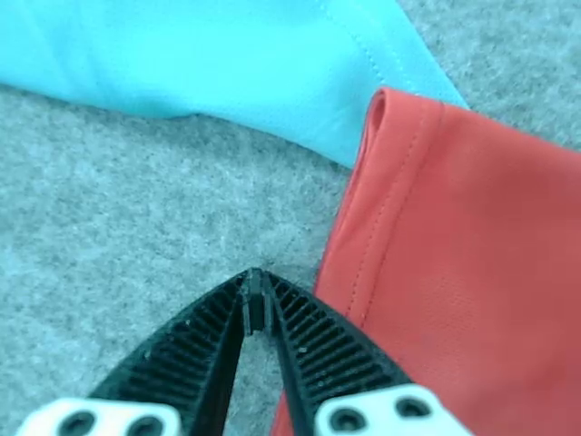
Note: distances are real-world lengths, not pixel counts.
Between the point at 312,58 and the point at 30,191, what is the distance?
9.2 centimetres

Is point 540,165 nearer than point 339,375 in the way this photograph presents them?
No

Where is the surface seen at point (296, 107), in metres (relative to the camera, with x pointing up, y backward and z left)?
(0.029, -0.113, -0.004)

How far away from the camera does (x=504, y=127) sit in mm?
115

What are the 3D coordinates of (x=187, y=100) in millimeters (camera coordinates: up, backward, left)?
(30, -110, 25)

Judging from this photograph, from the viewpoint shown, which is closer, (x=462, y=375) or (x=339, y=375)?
(x=339, y=375)

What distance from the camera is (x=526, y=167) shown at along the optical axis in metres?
0.117

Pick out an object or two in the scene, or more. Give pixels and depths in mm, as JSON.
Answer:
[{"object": "turquoise fabric shirt", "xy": [227, 54], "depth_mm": 111}]

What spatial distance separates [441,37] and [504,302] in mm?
83

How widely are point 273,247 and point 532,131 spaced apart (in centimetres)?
8.8

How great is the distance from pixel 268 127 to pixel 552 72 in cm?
9.1

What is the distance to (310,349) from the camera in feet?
0.307

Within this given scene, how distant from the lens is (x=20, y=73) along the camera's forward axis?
115 mm

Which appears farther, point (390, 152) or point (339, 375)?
point (390, 152)

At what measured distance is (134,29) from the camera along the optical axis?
4.30 inches

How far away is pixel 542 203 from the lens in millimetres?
121

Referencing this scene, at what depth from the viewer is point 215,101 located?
0.110 meters

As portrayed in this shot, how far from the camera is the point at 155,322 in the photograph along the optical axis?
12.9 cm
